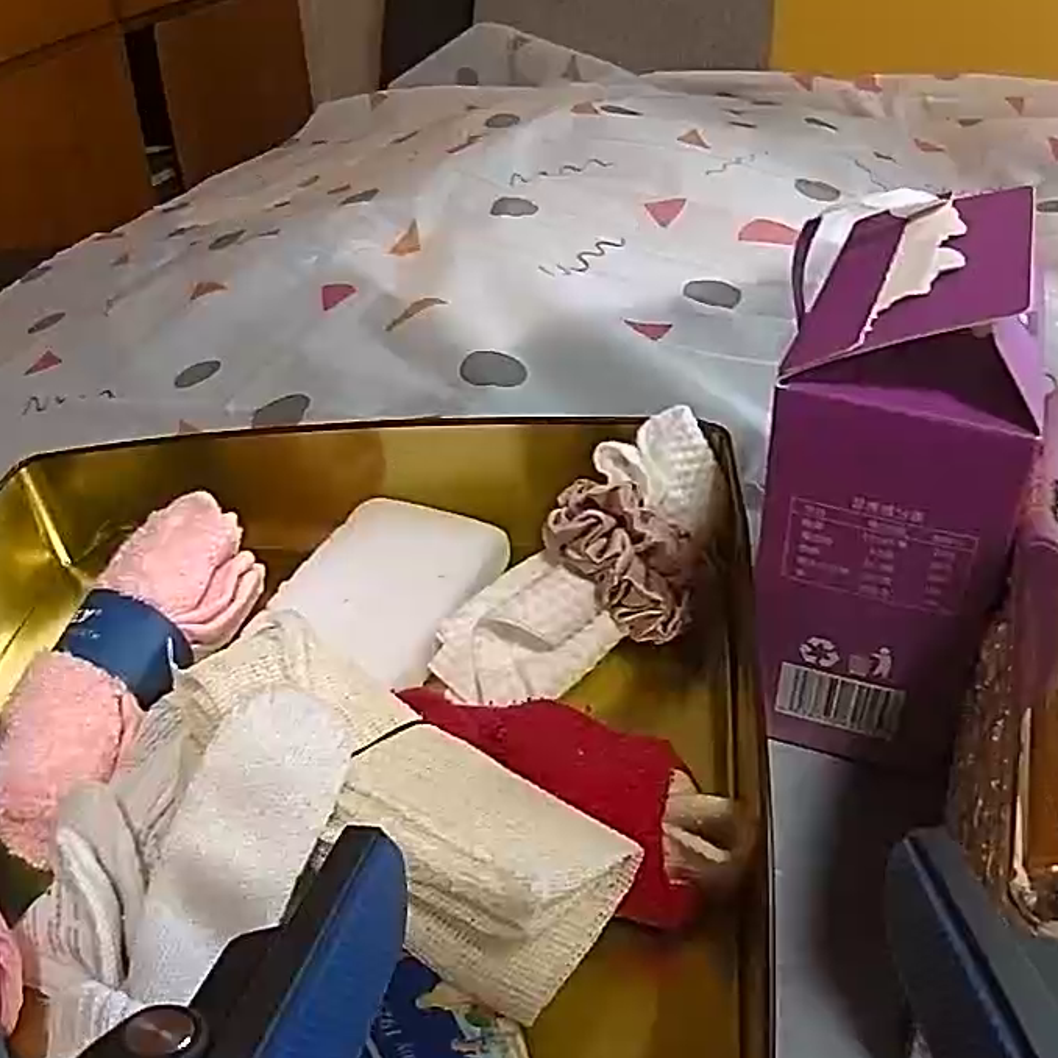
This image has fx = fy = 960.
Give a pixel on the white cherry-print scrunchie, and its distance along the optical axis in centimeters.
Not visible
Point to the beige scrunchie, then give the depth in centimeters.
[626, 540], 28 cm
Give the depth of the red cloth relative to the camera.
22 cm
